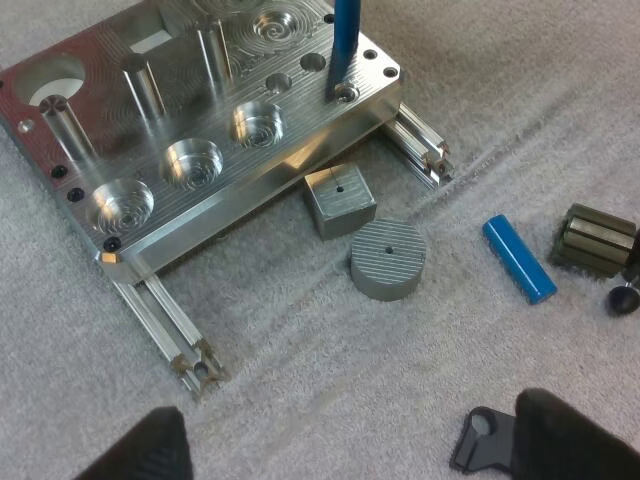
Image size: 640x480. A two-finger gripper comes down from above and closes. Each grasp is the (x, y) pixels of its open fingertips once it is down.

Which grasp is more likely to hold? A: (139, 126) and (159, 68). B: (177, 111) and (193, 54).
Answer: A

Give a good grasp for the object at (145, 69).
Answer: [[117, 105], [175, 87]]

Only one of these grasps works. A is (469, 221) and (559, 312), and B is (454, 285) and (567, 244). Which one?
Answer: A

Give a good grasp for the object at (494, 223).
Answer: [[476, 214], [557, 314]]

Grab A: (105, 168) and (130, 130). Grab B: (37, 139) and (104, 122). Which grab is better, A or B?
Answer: B

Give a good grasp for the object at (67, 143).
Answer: [[42, 151], [100, 123]]

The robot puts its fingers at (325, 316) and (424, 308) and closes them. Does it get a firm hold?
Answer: No

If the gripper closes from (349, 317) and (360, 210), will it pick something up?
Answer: No

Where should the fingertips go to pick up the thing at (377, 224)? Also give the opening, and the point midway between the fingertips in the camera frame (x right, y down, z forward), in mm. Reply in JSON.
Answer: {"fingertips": [[335, 256], [436, 274]], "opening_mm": 71, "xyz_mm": [36, 10, 417]}

